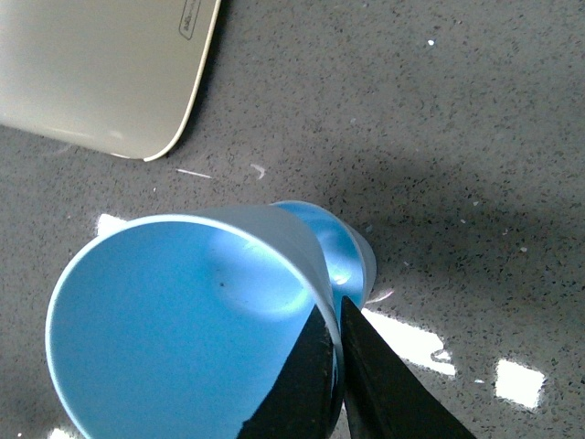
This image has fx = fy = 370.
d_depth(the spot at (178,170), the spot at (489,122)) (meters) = 0.10
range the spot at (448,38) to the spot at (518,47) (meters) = 0.04
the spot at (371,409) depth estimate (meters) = 0.07
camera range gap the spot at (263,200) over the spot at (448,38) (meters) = 0.05
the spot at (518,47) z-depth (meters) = 0.22
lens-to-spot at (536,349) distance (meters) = 0.21
